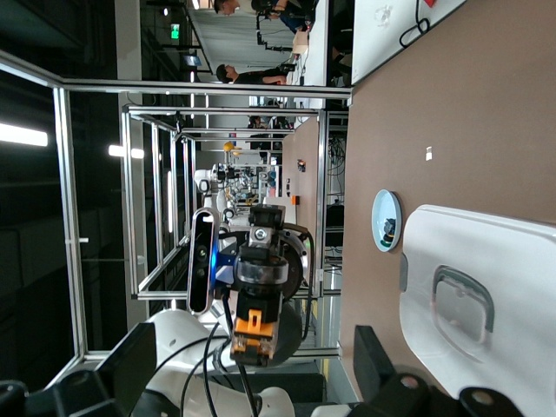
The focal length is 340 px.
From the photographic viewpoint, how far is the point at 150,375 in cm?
14.2

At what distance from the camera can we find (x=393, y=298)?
0.963 meters

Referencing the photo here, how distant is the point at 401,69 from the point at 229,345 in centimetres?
82.6

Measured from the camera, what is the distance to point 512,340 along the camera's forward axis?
12.73 inches

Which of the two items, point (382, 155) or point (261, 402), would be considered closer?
point (261, 402)

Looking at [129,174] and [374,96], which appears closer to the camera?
[374,96]

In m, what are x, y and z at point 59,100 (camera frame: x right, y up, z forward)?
(-0.850, 0.422, 1.282)

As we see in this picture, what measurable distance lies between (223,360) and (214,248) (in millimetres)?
288

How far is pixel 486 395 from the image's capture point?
0.095 metres

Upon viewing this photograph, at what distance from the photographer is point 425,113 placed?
795 millimetres

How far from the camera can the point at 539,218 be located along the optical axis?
0.474 metres

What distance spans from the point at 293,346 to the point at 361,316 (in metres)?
0.845

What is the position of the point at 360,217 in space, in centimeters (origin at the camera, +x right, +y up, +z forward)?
(30.1, -2.9, 126.9)

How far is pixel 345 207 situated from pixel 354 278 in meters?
0.317

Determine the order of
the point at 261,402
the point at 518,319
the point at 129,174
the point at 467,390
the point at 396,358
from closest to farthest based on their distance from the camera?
the point at 467,390 → the point at 518,319 → the point at 261,402 → the point at 396,358 → the point at 129,174

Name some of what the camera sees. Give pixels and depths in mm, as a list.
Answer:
- orange switch (258, 328): 276 mm

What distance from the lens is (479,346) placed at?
0.370 meters

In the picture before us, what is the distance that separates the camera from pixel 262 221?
0.313 meters
